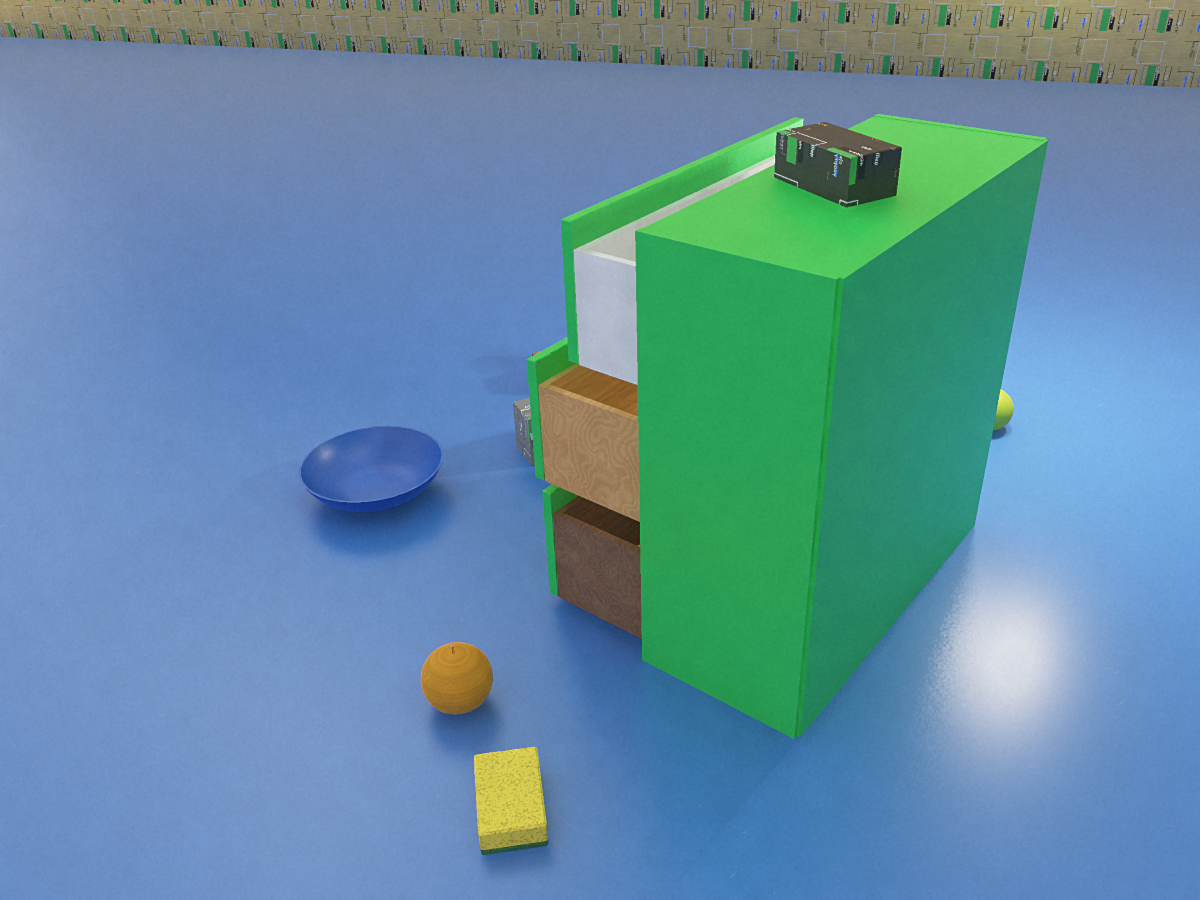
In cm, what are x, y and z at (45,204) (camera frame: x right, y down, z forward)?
(-136.9, -60.6, 257.7)

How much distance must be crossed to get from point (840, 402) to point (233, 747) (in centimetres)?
68.7

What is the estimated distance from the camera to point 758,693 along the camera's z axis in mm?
1038

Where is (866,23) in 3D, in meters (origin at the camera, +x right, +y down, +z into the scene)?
(0.870, -1.392, 3.406)

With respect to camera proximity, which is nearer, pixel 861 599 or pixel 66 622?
pixel 861 599

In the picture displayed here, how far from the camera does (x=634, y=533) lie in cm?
129.3

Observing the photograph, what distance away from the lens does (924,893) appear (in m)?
0.884

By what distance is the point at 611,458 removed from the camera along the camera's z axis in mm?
1052

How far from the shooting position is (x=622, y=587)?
3.713ft

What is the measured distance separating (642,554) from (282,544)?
1.742ft

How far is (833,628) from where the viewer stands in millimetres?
1012

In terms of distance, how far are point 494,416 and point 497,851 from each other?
0.791 metres

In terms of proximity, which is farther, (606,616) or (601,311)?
(606,616)

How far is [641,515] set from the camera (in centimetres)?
103.4

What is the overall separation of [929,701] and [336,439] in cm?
86.1

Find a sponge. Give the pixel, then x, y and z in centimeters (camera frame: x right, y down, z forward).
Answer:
(509, 801), at (-8.2, 31.8, 94.4)

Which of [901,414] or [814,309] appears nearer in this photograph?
[814,309]

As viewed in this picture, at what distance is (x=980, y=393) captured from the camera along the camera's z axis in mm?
1160
